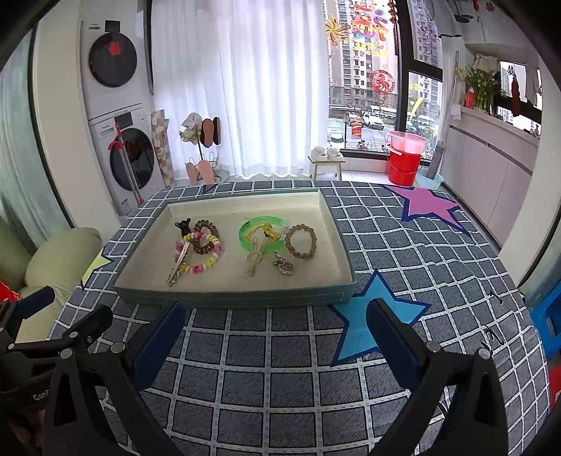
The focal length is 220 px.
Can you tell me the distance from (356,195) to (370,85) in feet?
5.861

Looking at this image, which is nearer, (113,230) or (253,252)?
(253,252)

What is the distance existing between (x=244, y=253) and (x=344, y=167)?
1.875m

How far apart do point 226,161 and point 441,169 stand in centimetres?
210.8

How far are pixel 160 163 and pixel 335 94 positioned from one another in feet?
5.461

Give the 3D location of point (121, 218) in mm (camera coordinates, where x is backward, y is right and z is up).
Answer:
(-1028, -896, 126)

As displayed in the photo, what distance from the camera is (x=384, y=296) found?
0.222 metres

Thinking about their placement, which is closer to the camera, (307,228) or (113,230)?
(307,228)

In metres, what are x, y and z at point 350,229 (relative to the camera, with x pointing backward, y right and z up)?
(-0.326, 0.120, 0.016)

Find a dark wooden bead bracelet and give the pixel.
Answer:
(205, 225)

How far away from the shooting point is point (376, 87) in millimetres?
1434

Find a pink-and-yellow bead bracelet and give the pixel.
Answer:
[210, 261]

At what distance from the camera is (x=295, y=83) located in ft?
4.518

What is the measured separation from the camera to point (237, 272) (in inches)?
10.51

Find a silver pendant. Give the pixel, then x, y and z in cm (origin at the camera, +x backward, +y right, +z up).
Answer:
(285, 267), at (-26.5, 1.3, -3.4)

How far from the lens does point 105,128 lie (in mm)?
945

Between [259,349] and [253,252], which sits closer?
[259,349]

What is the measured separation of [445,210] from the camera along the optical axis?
35.7 cm

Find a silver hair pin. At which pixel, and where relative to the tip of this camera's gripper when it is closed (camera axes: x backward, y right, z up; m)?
(178,265), offset (-0.133, -0.127, 0.003)

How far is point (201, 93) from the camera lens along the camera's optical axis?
149.5 cm

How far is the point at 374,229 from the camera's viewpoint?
0.321 meters

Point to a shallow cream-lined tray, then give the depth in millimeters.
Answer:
[231,296], 209 millimeters

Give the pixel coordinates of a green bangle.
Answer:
[261,233]
